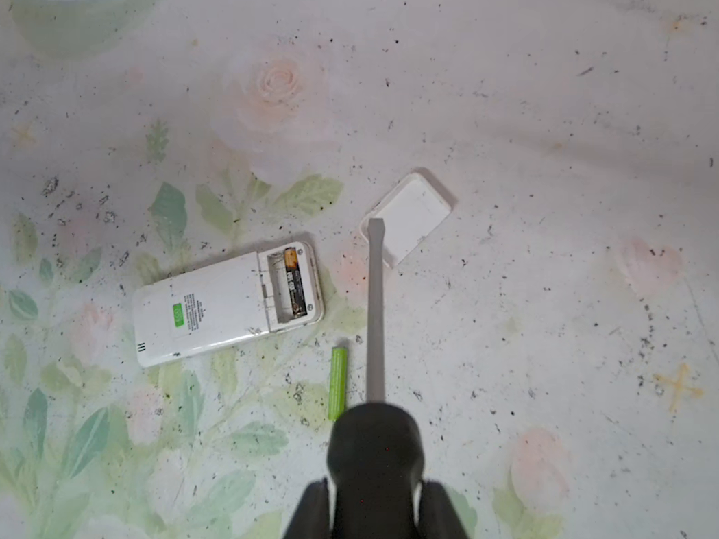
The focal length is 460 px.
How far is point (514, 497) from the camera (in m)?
0.268
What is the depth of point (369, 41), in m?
0.343
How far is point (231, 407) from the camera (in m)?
0.319
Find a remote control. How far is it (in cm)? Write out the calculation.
Pixel: (212, 314)
Endpoints: (133, 327), (318, 278)
Size in pixels = sqrt((318 - 133)^2 + (327 - 278)^2) = 191 px
Physical size ≈ 13.8 cm
Distance = focal length * physical size / size in pixels = 460 * 13.8 / 191 = 33.2 cm
